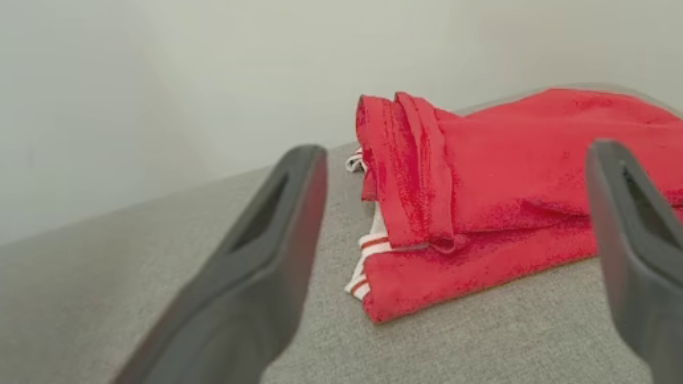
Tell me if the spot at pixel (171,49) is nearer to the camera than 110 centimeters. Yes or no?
yes

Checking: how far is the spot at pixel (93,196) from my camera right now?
66.2 centimeters

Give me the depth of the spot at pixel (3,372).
33.5 centimeters

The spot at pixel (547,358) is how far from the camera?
25.9 centimeters

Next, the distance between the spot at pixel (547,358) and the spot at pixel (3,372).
24.8 centimeters

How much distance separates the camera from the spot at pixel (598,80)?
66.7 centimeters

